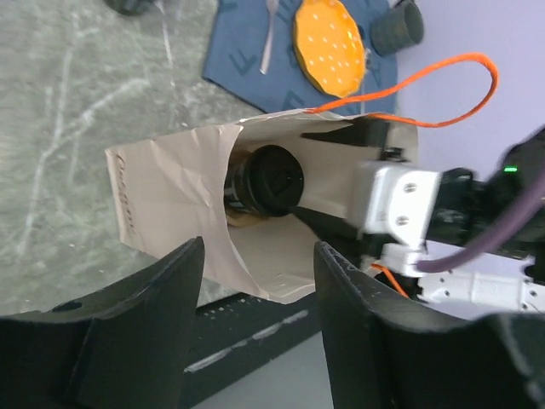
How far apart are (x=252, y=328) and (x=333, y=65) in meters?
0.513

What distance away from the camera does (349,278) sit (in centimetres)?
9.8

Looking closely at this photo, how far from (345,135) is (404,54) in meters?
0.703

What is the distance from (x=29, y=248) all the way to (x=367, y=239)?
348 mm

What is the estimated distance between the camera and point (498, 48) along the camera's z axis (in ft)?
2.284

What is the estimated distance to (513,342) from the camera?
0.033 m

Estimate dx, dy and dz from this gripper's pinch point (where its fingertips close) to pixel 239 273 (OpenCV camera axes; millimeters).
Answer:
(-14, 25, 63)

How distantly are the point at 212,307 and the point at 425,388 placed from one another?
0.462 metres

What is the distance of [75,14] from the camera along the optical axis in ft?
1.251

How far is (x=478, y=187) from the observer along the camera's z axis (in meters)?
0.244

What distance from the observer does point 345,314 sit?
0.299 feet

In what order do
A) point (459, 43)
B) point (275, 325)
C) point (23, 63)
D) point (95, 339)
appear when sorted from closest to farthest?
point (95, 339), point (23, 63), point (275, 325), point (459, 43)

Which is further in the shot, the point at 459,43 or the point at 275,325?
the point at 459,43

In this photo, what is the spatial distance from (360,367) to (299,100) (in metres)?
0.576

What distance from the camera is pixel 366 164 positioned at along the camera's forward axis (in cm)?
20.3

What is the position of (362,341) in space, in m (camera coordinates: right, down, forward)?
(0.020, 0.030, 0.075)

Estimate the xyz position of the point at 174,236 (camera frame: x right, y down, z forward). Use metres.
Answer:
(-0.077, 0.024, 0.267)

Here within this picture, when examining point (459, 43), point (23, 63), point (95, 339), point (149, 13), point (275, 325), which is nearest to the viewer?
point (95, 339)

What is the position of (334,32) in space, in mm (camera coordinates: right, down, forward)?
(125, -347, 661)

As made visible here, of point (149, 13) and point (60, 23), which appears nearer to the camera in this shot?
point (60, 23)

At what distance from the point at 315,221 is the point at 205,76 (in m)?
0.290

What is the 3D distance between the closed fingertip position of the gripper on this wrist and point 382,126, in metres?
0.146

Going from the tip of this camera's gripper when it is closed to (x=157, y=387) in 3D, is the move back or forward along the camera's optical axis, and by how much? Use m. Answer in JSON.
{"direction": "back", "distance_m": 0.054}

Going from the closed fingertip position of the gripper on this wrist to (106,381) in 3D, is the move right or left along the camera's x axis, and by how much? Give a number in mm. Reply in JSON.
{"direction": "left", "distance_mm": 28}

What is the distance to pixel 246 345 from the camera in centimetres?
51.2

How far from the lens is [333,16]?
0.657 m

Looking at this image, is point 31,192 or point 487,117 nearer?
point 31,192
